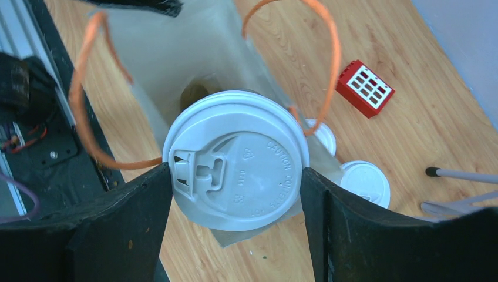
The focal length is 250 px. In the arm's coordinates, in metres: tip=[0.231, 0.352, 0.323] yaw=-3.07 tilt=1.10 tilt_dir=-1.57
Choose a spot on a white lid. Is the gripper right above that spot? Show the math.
White lid: at (235, 154)
Where the gripper would land: (236, 170)
Error right in the image ≈ -0.001 m
Error up in the image ≈ 0.007 m
Image right, in the arm's axes = (cos(yaw), sin(yaw)) = (cos(-3.07), sin(-3.07)) = (-0.997, -0.072)
Image up, in the arm's axes = (-sin(yaw), cos(yaw)) = (0.072, -0.997)
Move = error right * image right + error up * image up = -0.001 * (-0.997, -0.072) + 0.007 * (0.072, -0.997) = (0.002, -0.007) m
Goal = tip + move = (0.231, 0.352) + (0.002, -0.007) = (0.233, 0.345) m
Distance to move = sqrt(0.002^2 + (-0.007)^2) = 0.007 m
Lined up (within 0.02 m)? 0.007 < 0.02, so yes
